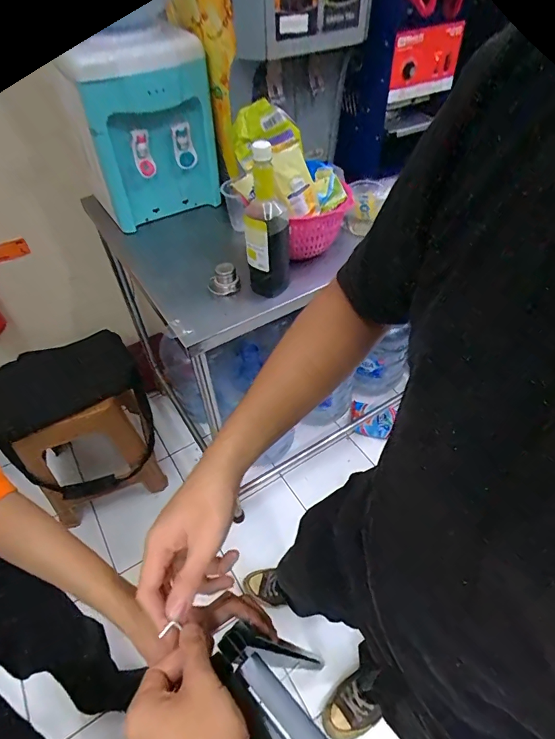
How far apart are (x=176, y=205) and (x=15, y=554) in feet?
2.641

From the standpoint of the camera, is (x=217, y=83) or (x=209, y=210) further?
(x=209, y=210)

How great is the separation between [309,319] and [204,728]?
0.341 metres

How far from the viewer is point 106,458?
119.1 cm

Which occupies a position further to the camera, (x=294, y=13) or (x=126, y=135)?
(x=126, y=135)

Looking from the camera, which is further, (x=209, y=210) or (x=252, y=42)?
(x=209, y=210)

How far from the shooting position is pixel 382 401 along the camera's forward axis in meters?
1.470

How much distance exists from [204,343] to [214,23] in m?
0.580

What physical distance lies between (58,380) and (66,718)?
36.40 inches

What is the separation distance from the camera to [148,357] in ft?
4.712

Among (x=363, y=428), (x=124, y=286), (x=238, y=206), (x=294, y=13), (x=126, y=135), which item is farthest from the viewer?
(x=363, y=428)

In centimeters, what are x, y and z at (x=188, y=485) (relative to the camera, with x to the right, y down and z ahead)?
(-8.4, 10.9, 39.4)

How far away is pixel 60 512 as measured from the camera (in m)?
1.238

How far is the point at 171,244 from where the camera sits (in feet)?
3.566

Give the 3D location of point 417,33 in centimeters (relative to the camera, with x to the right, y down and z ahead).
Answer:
(28.3, -68.0, 84.3)

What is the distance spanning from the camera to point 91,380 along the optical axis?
1314mm

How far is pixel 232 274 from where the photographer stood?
0.799 metres

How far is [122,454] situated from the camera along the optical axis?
4.001 ft

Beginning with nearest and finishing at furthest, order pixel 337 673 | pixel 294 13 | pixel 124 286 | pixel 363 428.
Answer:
pixel 294 13, pixel 337 673, pixel 124 286, pixel 363 428

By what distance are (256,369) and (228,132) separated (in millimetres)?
610

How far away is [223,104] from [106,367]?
2.751 ft

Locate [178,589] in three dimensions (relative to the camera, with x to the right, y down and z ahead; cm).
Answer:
(-8.2, 18.2, 34.5)

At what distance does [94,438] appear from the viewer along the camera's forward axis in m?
1.136
